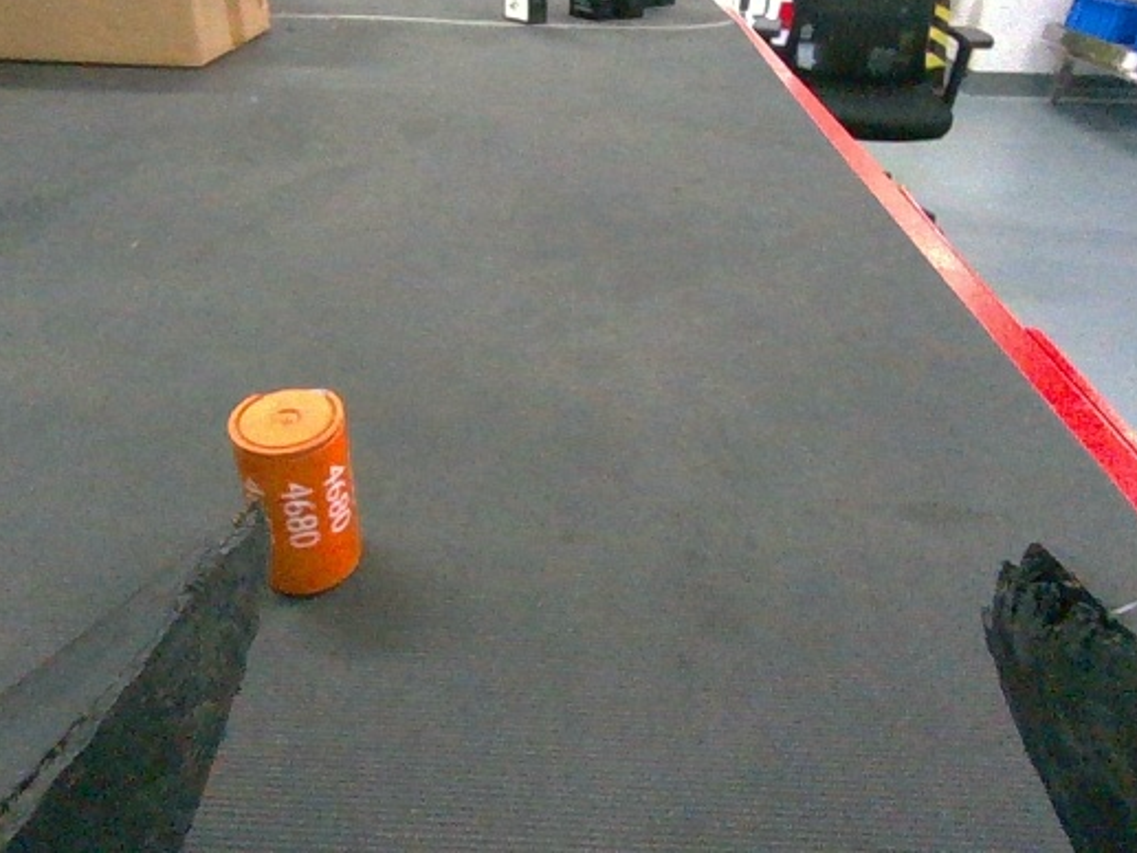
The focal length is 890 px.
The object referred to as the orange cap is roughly 88 millimetres long.
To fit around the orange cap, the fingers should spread 39 millimetres.
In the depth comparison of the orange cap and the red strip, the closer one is the orange cap.
